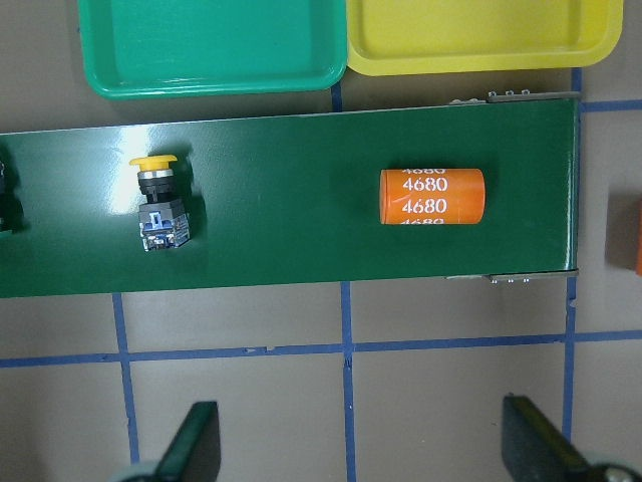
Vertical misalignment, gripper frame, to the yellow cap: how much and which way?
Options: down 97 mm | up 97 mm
up 97 mm
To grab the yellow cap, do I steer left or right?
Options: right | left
left
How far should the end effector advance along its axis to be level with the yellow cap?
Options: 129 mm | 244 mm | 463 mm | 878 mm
244 mm
